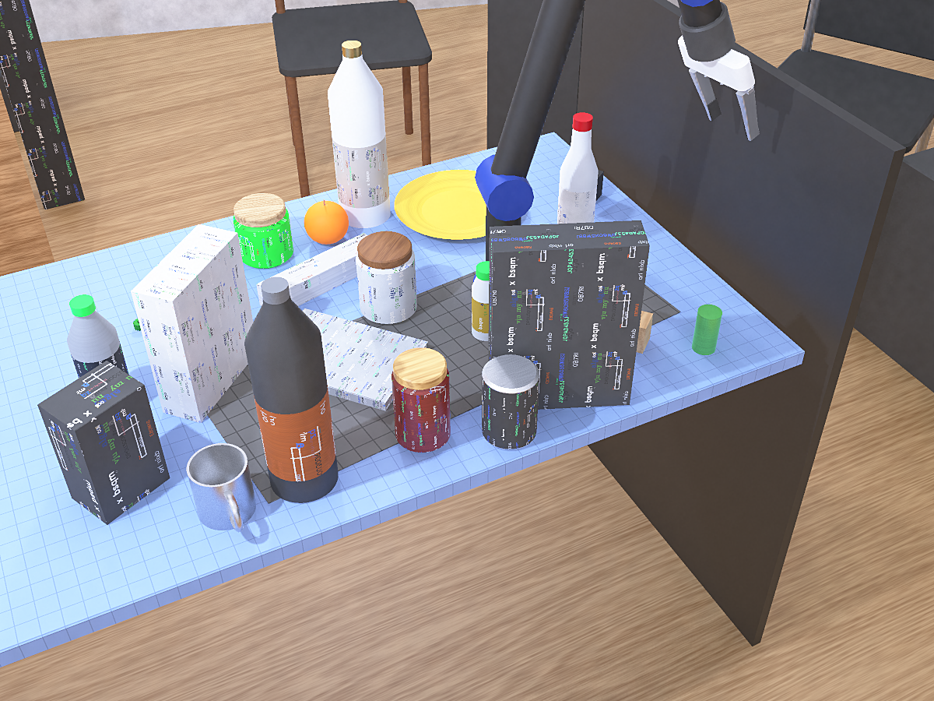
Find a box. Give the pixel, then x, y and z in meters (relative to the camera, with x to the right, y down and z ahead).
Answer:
(570, 306), at (0.131, -0.056, 1.357)

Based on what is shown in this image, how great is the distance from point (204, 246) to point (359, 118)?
1.310 ft

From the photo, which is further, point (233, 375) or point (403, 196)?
point (403, 196)

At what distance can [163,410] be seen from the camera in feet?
4.828

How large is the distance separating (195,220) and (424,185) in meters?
1.538

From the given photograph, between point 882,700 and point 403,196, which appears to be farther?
point 882,700

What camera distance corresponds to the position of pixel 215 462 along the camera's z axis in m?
1.334

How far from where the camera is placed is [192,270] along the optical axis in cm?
136.9

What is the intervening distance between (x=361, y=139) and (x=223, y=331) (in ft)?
1.415

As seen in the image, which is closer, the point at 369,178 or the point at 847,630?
the point at 369,178

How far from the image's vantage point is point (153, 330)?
4.496ft

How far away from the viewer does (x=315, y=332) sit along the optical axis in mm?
1222

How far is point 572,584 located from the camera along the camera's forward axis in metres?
2.197

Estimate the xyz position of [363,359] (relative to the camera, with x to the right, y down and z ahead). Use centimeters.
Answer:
(-14.9, 1.3, 153.2)

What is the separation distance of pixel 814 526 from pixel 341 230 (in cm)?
125.2

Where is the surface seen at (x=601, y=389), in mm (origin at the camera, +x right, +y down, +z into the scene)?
(183, 53, 1454)

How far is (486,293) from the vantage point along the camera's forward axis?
1530 millimetres

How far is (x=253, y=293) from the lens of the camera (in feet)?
5.517

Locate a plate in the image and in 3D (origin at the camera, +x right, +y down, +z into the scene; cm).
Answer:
(443,205), at (-4.2, -25.4, 186.4)
